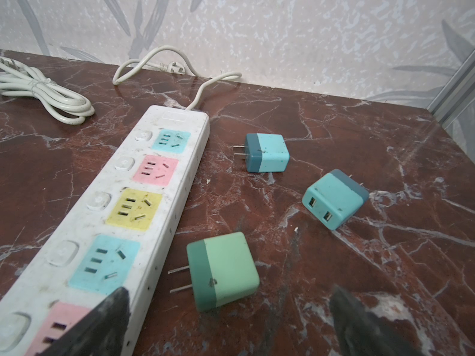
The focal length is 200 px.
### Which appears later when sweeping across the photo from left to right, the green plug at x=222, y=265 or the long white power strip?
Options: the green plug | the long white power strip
the green plug

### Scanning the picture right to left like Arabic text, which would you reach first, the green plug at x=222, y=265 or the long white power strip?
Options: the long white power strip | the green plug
the green plug

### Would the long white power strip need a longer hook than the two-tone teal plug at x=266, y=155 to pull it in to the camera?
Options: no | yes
no

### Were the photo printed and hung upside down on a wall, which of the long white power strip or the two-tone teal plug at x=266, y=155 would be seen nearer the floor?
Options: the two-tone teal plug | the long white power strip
the two-tone teal plug

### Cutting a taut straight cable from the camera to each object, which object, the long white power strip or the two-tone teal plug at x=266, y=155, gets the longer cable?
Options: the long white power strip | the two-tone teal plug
the two-tone teal plug

